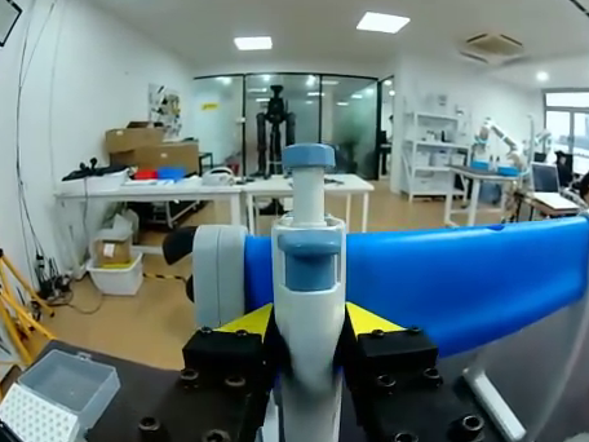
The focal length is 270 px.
I need the actual distance from the blue stand near <463, 282> to the point at <410, 219>, not the on-screen one. Give it in metres. Answer in JSON.
Answer: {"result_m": 3.5}
Measure the straight-line distance from the point at <282, 334> to the point at <395, 93>. Give it in metres. Answer in JSON.
Answer: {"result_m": 5.0}
please estimate depth for the blue stand near <463, 282>
Give it in metres. Answer in JSON.
Answer: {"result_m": 0.1}
is the point at <522, 283> more distant from the lens than the point at <282, 334>
Answer in JSON.
Answer: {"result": true}
In three-dimensional space, how far apart are the point at <178, 102> and the point at <149, 74>? Give it in metres. Answer in JSON.
Answer: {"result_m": 1.2}
